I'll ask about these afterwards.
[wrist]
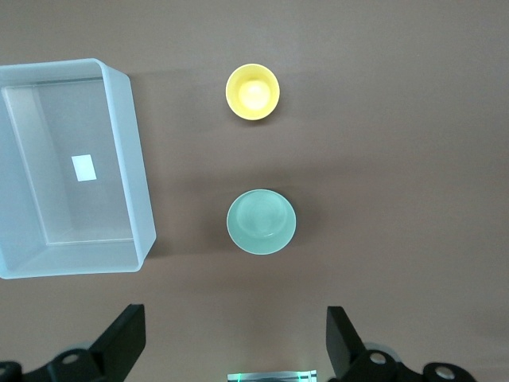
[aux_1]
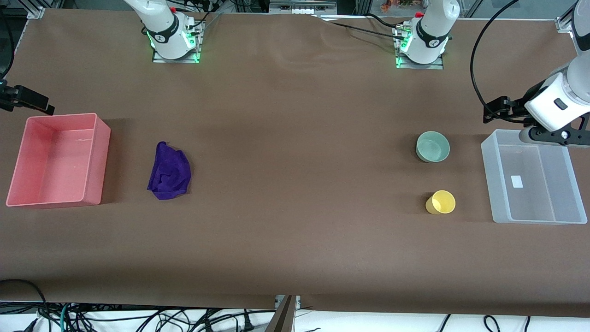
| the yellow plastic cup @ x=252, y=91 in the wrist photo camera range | 511 millimetres |
